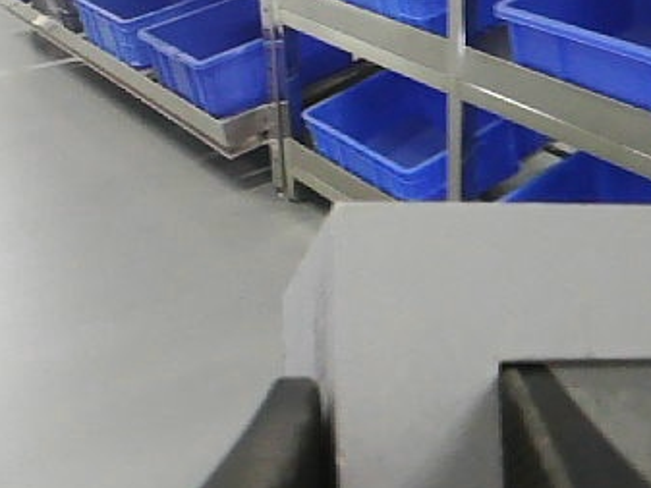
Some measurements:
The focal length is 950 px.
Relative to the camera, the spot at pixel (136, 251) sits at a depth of 2.25 metres.
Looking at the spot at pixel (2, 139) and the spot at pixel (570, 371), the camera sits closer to the spot at pixel (570, 371).
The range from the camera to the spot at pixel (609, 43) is 1.35 metres.
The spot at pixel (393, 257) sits 0.12 metres from the camera.
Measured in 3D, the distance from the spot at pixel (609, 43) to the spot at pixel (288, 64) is 1.07 metres.
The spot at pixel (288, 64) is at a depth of 2.28 metres.
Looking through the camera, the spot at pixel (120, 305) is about 2.05 metres away.
